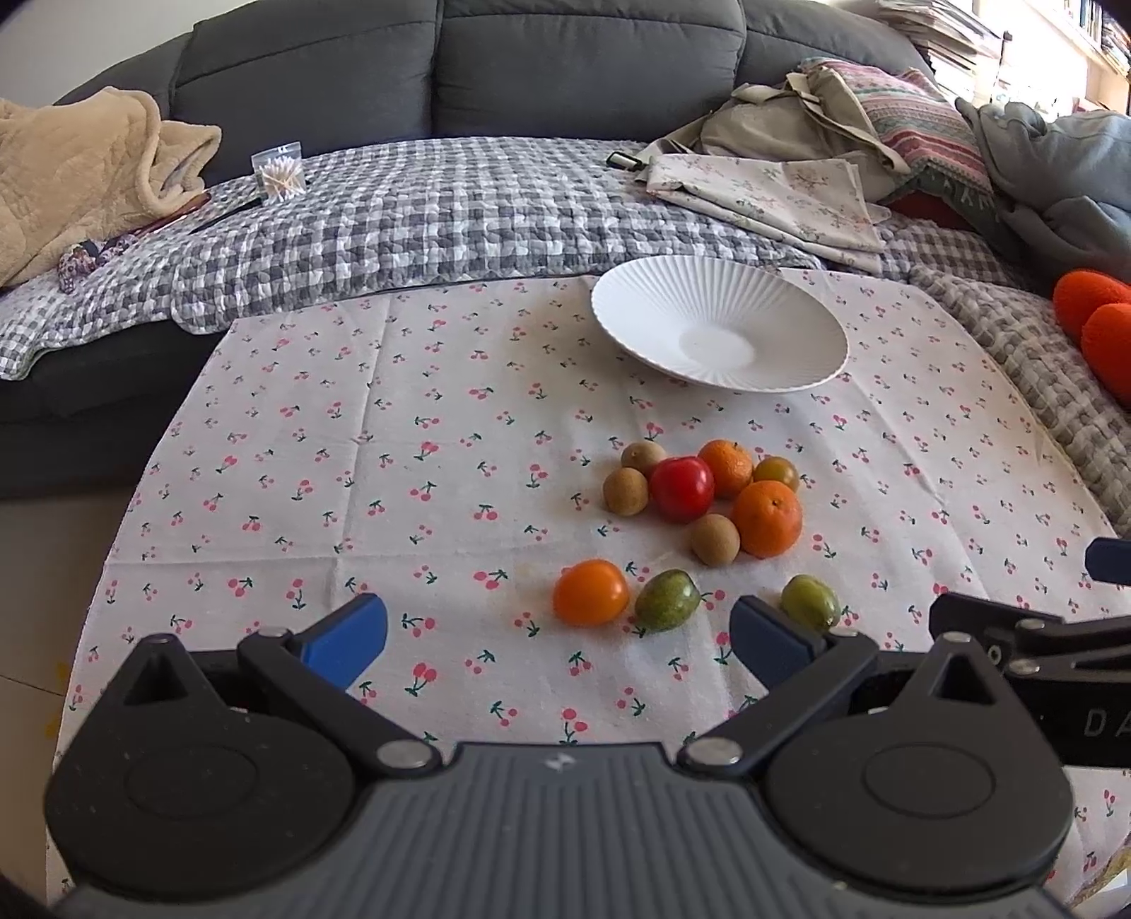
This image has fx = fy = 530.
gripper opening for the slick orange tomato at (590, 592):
3.9 cm
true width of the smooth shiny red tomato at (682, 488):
3.8 cm
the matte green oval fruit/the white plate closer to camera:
the matte green oval fruit
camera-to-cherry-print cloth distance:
34.3 cm
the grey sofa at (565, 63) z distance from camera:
74.8 cm
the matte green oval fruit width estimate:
3.6 cm
